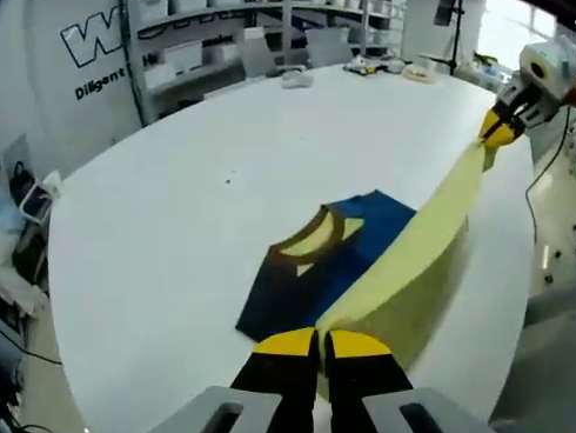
### Determine whether pixel (501, 250) or pixel (136, 133) is closer to the camera.
Pixel (501, 250).

### Which is the more faraway one, pixel (185, 134) or pixel (144, 321)?
Pixel (185, 134).

### what is distance of pixel (327, 100) to the camera
(Unit: centimetres)
Approximately 82.6 centimeters.

